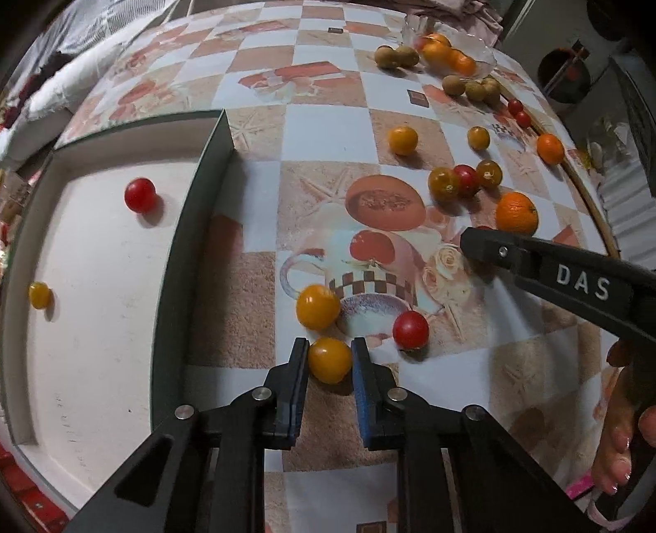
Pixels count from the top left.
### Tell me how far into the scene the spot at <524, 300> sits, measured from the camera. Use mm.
Approximately 147 millimetres

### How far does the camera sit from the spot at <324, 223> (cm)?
Approximately 14.6 centimetres

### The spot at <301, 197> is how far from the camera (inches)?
Approximately 5.9 inches

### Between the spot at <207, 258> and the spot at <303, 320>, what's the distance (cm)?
Approximately 6.7 centimetres

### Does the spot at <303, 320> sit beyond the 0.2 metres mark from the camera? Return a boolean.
False

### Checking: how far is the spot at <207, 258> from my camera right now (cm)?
Approximately 13.4 centimetres

